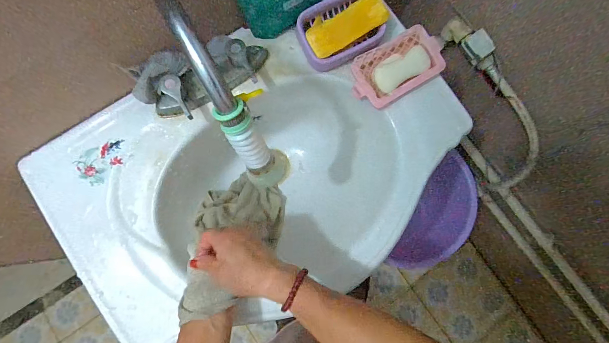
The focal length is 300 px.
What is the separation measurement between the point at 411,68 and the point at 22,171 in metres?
0.58

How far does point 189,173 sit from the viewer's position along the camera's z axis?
19.11 inches

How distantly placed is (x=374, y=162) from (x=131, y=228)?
389mm

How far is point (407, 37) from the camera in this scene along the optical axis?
0.45 metres

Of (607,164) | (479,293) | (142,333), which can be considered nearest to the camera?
(142,333)

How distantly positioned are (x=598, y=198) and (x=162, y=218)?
2.432 ft

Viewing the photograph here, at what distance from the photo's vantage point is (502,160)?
2.417 feet

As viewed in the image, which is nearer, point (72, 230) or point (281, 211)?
point (72, 230)

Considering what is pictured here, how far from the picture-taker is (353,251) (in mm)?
444

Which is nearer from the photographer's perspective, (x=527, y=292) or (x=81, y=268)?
(x=81, y=268)

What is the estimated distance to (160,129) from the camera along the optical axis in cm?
44.4

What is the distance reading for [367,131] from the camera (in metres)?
0.52

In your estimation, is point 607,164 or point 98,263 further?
point 607,164

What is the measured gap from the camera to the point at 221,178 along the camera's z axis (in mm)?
546

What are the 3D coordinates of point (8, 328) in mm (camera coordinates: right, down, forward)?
(-1056, 558, 1073)

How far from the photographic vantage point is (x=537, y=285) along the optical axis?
2.734ft

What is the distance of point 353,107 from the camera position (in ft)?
1.71

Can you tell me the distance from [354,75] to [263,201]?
0.27 meters

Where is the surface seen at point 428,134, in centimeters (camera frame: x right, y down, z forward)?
(19.4, -5.8, 47.0)

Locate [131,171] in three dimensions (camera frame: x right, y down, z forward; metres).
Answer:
(-0.254, 0.000, 0.440)

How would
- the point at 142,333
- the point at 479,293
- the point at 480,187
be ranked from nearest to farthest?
the point at 142,333, the point at 480,187, the point at 479,293

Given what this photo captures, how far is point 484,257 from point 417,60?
0.85m

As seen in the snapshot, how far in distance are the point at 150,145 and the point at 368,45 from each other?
0.35m
